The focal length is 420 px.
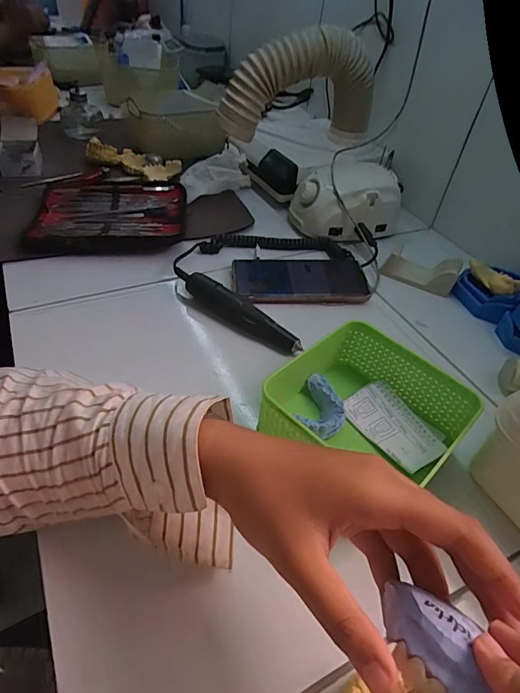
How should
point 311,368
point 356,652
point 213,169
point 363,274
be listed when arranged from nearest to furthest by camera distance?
point 356,652, point 311,368, point 363,274, point 213,169

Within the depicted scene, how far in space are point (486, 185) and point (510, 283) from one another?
0.196 meters

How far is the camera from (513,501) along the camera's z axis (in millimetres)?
295

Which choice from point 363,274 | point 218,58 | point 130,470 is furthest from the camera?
point 218,58

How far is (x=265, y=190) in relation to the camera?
677 millimetres

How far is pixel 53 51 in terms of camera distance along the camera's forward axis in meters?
0.940

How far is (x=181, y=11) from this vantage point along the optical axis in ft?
4.048

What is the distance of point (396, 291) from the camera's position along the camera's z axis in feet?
1.743

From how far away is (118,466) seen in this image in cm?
22.8

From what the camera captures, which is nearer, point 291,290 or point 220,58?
point 291,290

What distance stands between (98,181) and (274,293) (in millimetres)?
346

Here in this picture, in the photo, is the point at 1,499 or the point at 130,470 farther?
the point at 1,499

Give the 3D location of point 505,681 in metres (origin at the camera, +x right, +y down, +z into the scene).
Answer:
(0.079, 0.109, 0.137)

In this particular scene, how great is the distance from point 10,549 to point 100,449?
623 millimetres

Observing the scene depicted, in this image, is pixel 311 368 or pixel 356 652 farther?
pixel 311 368

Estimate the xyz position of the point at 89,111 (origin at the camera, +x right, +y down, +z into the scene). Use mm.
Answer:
(-308, -426, 766)

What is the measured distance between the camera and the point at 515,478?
11.64 inches

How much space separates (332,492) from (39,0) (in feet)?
5.705

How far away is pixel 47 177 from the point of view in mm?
652

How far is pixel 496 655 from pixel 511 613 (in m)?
0.027

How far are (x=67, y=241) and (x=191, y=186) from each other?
21.0 centimetres

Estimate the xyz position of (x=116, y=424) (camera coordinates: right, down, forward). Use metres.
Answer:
(-0.078, 0.042, 0.231)

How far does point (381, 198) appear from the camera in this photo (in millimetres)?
567
